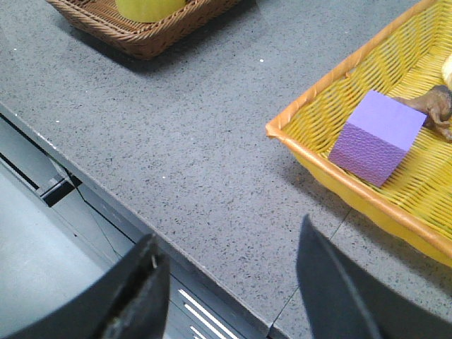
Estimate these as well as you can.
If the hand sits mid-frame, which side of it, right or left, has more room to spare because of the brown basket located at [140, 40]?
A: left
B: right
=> B
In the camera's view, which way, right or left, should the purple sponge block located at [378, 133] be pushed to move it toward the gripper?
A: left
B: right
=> A
